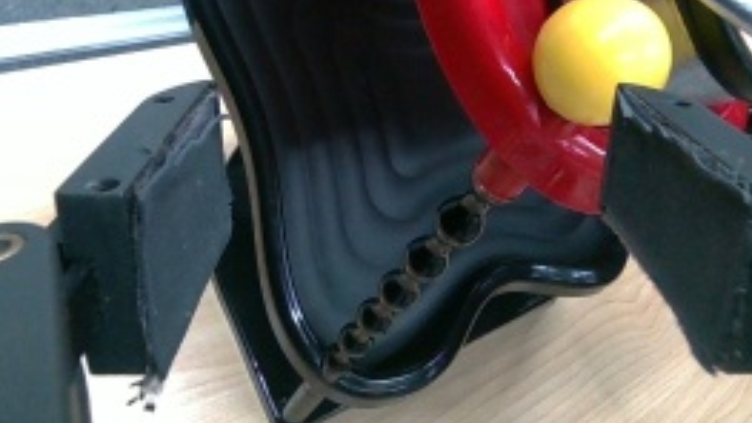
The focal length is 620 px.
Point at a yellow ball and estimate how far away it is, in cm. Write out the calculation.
Location: (601, 47)
Edges: (543, 93), (657, 16)
Size in the image = sqrt((657 - 543)^2 + (93 - 16)^2) = 138 px
True size: about 3.0 cm
Distance = focal length * true size / size in the image = 620 * 3.0 / 138 = 13.5 cm
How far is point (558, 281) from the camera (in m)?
0.402
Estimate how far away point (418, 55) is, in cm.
40.8
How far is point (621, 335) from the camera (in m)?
0.526
